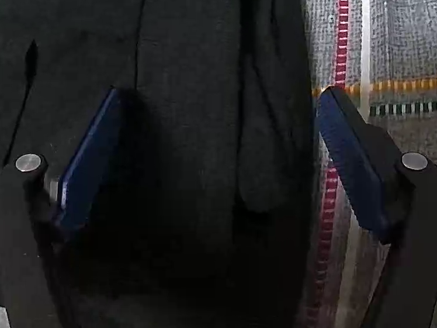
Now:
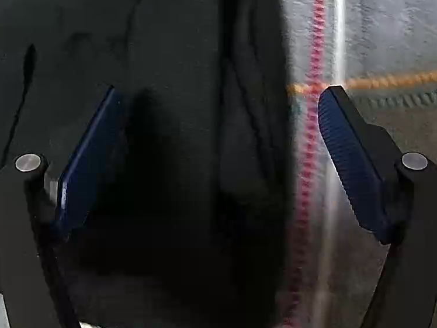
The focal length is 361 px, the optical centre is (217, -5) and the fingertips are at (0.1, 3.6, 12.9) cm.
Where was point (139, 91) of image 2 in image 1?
[148, 88]
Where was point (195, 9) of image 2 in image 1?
[212, 5]
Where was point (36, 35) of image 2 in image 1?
[39, 29]
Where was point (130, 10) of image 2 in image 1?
[138, 3]
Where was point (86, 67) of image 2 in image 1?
[91, 63]
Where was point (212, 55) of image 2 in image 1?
[229, 52]
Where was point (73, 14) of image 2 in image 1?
[78, 6]
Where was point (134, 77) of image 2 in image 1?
[142, 74]
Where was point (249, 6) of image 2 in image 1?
out of view
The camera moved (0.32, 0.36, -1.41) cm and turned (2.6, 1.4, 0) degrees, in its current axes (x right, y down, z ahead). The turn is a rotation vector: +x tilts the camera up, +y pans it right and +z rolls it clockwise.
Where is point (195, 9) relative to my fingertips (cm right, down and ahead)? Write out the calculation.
In image 1: (212, 5)
Lens distortion: small
Corrected for the turn = (212, 5) rotated by (-2.6, -1.4, 0) degrees = (203, 21)
Disparity in y = 21 − 9 = 12 px
Pixels from centre = 21 − (-5) = 26 px
Depth = (focal length × move down − pixels from centre × move ahead) ÷ disparity = (361 × 0.36 − 26 × (-1.41)) ÷ 12 = (129.96 − (-36.66)) ÷ 12 = 166.62 ÷ 12 = 13.9 cm
Right of the camera = (x − centre x) × depth ÷ focal length = (195 − 217) × 13.9 ÷ 361 = -0.8 cm
Down from the camera = (y − centre y) × depth ÷ focal length = (9 − (-5)) × 13.9 ÷ 361 = 0.5 cm
From the fingertips = (right, down, depth) − fingertips = (-0.8, 0.5, 13.9) − (0.1, 3.6, 12.9) = (-0.9, -3.1, 1.0) cm
Would the fingertips close on that exact spot? no
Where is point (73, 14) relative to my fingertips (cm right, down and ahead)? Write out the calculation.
In image 1: (78, 6)
Lens distortion: small
Corrected for the turn = (78, 6) rotated by (-2.6, -1.4, 0) degrees = (67, 23)
Disparity in y = 23 − 14 = 9 px, too small to triangulate
Estimated depth ≈ 15.2 cm
Right of the camera ≈ -6.4 cm
Down from the camera ≈ 0.8 cm
From the fingertips = (right, down, depth) − fingertips = (-6.4, 0.8, 15.2) − (0.1, 3.6, 12.9) = (-6.5, -2.8, 2.3) cm
Would the fingertips close on that exact spot? no
